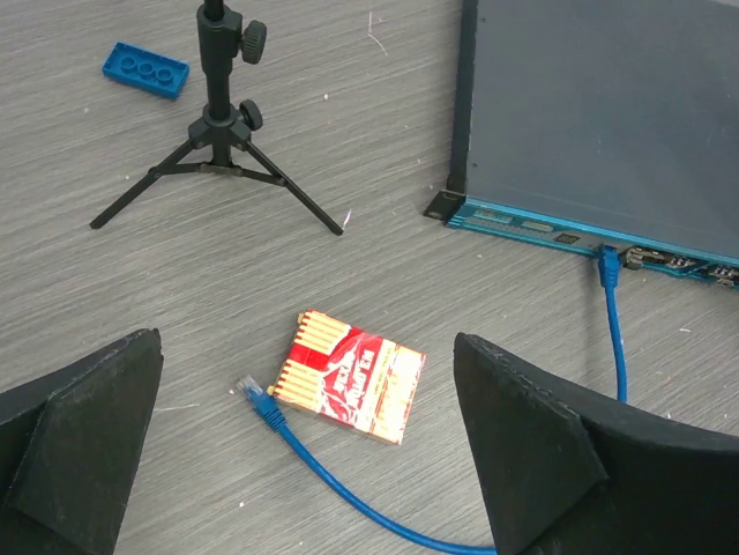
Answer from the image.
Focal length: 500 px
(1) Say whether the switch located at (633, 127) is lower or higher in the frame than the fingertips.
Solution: higher
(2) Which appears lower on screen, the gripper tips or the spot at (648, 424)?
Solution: the spot at (648, 424)
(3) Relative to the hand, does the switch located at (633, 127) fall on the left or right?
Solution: right
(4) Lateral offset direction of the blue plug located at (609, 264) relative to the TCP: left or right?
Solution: right
